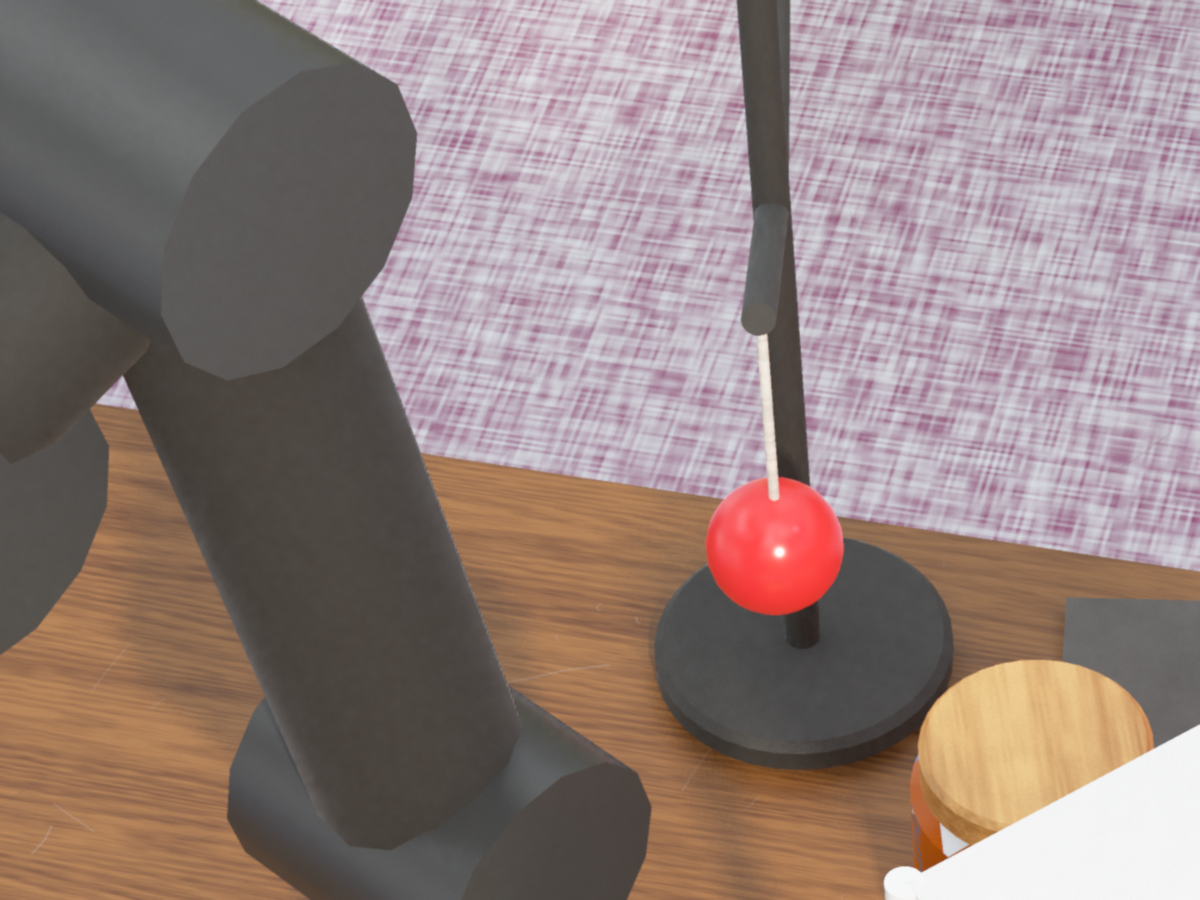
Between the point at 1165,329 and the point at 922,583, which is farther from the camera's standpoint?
the point at 1165,329

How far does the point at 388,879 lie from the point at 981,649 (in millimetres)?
369

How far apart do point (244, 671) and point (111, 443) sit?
128 mm

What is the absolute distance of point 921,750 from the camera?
4.941 feet

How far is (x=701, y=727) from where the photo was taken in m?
1.688

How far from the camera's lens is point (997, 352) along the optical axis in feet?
9.384

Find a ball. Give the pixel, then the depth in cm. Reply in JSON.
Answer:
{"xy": [774, 547], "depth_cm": 153.9}

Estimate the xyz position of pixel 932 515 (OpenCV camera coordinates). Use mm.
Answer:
(184, 36, 2773)

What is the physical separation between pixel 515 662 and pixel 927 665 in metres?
0.144

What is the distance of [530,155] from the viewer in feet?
9.879

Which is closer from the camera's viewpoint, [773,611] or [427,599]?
[427,599]

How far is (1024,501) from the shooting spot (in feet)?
9.105

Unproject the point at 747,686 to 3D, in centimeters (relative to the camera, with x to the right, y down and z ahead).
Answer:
(5.0, 8.0, 169.6)

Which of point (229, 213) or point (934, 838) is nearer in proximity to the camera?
point (229, 213)

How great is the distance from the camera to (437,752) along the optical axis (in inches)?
54.15

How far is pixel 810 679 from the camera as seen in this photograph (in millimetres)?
1696

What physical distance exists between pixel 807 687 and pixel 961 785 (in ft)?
0.669

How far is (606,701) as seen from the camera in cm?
171.5
